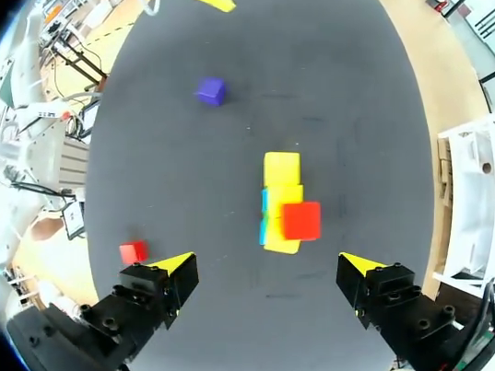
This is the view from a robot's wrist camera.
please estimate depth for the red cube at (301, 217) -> roughly 5.9 in
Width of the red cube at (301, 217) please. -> roughly 1.2 in
